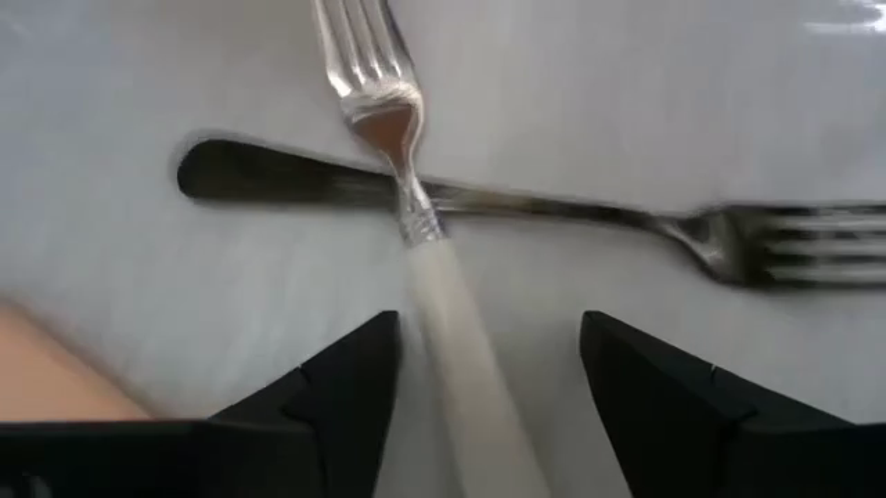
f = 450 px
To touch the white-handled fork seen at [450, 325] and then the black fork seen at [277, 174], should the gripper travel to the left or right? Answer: left
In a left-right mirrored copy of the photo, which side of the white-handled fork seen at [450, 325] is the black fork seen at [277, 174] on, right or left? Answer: right
